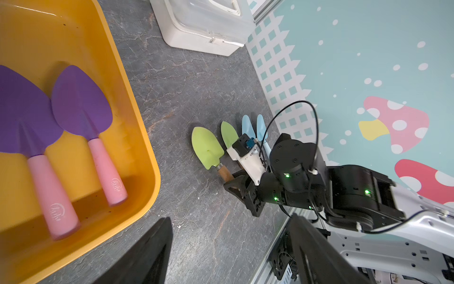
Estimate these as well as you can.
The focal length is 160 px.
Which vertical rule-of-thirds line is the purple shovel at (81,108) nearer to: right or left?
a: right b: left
b
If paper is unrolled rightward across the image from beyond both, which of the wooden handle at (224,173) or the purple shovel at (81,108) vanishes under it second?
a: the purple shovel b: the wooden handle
b
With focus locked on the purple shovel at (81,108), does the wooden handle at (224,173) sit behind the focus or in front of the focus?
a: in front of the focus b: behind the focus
b
